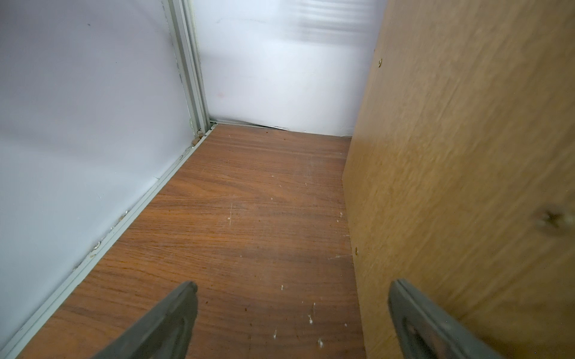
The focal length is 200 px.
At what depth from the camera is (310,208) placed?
10.70 inches

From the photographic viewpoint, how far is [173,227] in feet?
0.79

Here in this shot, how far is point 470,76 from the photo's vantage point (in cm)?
8.2

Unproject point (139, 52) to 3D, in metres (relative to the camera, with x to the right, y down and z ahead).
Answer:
(-0.223, -0.174, 0.299)

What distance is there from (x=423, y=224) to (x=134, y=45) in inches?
15.83

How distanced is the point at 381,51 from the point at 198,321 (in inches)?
10.98

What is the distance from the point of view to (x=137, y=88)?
0.30 m

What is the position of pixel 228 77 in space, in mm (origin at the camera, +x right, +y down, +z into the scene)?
(-126, -193, 419)

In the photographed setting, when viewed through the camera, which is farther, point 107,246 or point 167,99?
point 167,99

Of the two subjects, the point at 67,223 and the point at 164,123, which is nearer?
the point at 67,223

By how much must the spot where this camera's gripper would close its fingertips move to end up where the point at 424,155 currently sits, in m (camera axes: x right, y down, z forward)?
(0.072, -0.061, 0.013)

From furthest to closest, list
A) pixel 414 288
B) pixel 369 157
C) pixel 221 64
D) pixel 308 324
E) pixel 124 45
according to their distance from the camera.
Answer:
pixel 221 64
pixel 124 45
pixel 369 157
pixel 308 324
pixel 414 288

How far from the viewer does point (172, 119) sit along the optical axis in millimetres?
381

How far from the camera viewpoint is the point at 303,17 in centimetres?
34.6

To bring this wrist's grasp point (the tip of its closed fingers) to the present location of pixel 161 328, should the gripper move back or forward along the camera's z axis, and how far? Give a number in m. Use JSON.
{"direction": "back", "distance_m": 0.024}

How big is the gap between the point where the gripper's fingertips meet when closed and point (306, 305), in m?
0.10

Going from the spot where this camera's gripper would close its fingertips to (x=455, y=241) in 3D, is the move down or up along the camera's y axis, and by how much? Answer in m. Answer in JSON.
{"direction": "up", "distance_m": 0.026}

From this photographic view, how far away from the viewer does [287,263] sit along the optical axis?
21.2 cm

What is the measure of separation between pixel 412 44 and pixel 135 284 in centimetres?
29.3

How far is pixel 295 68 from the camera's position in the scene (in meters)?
0.39

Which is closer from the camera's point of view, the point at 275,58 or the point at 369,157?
the point at 369,157

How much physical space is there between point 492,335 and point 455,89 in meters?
0.09

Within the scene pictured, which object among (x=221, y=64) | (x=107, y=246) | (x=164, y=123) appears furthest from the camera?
(x=221, y=64)

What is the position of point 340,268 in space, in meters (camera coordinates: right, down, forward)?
(0.053, 0.090, 0.210)

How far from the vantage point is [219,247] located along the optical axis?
22.2 centimetres

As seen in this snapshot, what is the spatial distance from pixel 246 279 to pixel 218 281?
0.03m

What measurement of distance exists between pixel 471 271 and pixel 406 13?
0.16 meters
